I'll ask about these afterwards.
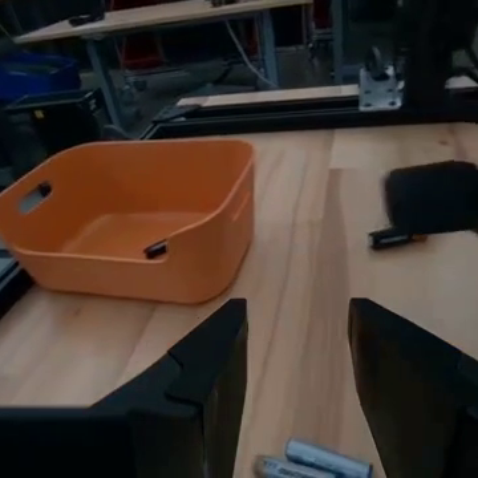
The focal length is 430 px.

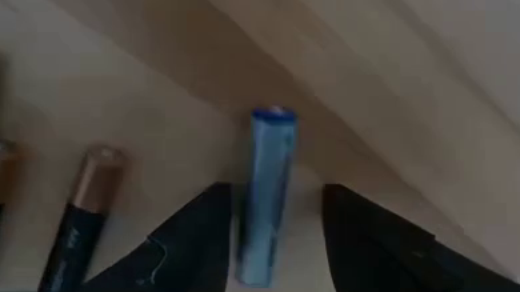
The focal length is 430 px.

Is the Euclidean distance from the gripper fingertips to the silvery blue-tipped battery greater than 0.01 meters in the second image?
yes

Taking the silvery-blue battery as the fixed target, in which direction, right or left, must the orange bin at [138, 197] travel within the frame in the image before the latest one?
right

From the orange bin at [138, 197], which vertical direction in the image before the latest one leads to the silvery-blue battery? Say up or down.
down

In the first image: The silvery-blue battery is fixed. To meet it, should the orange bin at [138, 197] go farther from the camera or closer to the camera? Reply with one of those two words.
closer

